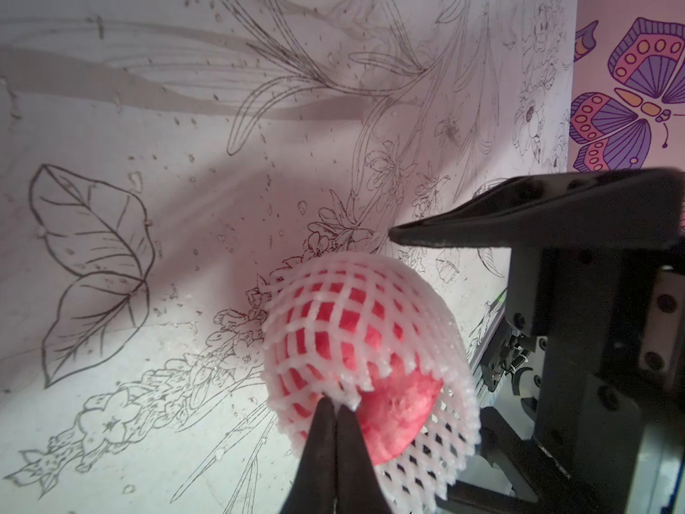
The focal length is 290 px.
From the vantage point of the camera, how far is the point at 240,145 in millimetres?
119

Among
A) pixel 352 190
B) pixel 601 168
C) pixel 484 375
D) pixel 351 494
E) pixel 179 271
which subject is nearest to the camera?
pixel 351 494

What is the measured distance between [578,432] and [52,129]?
21.3 centimetres

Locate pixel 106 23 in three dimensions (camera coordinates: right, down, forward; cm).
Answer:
(-7.2, -6.7, 8.5)

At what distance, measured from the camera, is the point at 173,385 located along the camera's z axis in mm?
119

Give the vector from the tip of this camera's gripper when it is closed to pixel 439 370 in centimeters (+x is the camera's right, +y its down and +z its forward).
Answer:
(3.4, -1.3, 0.2)

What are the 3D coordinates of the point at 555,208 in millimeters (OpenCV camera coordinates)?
(69, -15, 94)

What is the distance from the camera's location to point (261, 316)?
14.1cm

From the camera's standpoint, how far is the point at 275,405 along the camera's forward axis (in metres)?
0.10

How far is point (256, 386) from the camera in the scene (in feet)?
0.48

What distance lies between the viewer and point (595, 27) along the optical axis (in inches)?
16.30

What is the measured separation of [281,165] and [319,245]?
45 millimetres

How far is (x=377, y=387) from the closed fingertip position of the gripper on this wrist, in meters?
0.02

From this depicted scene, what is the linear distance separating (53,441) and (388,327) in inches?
4.65

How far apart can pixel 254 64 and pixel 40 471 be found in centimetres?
15.7

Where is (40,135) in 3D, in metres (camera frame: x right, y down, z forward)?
(-0.087, -0.033, 0.080)

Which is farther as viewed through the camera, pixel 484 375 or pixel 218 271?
pixel 484 375

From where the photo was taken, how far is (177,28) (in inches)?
3.83

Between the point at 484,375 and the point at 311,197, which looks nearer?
the point at 311,197

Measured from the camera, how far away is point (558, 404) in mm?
133

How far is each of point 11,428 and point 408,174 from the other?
0.697ft

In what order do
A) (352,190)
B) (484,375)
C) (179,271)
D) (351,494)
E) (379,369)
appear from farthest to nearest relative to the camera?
(484,375) → (352,190) → (179,271) → (379,369) → (351,494)

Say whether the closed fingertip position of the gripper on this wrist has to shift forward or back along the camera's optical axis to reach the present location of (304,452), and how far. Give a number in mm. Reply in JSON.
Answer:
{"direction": "back", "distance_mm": 25}

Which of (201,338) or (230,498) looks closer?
(201,338)

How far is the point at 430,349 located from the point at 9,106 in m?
0.14

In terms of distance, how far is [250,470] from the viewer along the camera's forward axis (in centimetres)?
15.5

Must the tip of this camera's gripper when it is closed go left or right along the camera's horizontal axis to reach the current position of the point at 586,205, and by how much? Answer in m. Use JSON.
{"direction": "right", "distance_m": 0.078}
